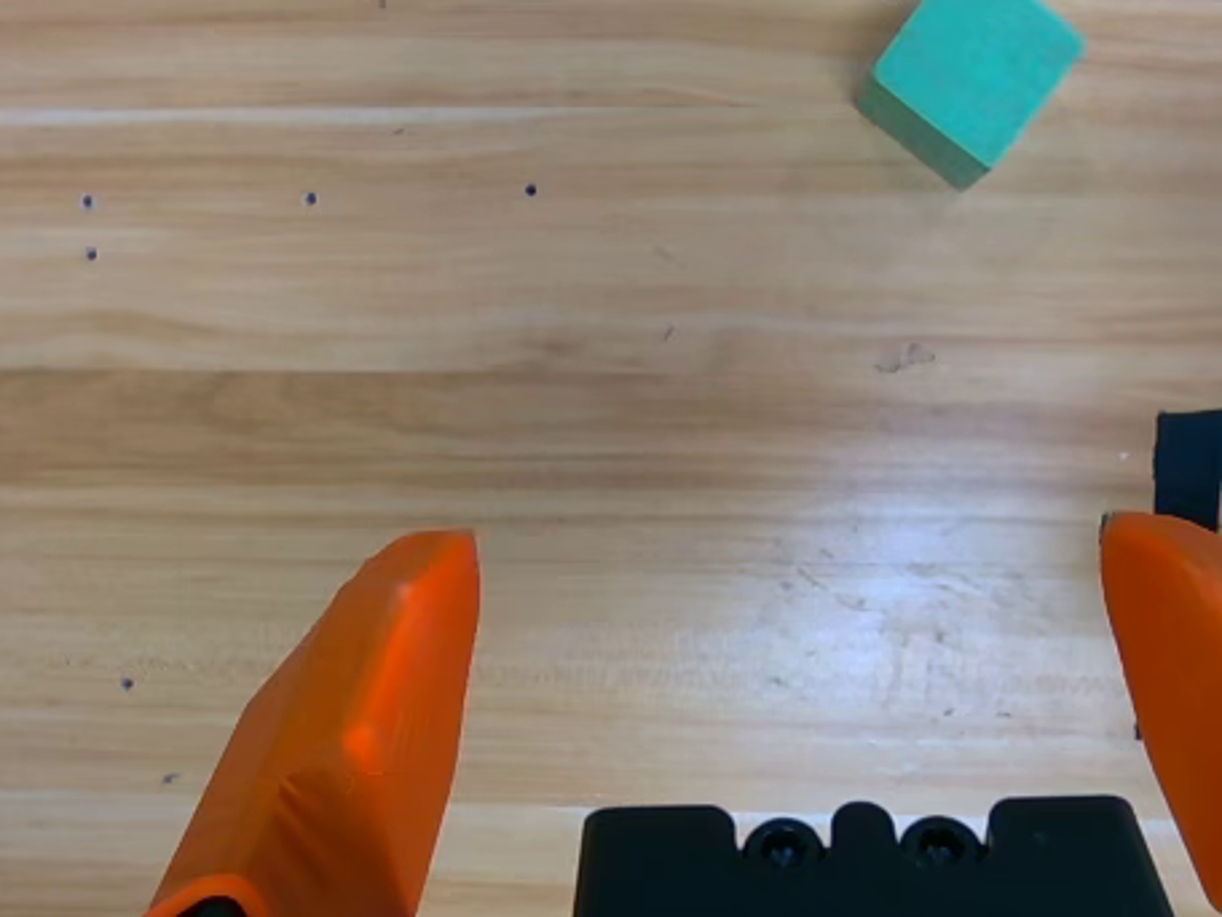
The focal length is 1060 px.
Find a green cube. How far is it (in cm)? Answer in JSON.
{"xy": [976, 63], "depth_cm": 26.5}
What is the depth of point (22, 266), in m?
0.323
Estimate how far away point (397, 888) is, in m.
0.103
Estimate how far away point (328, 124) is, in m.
0.313
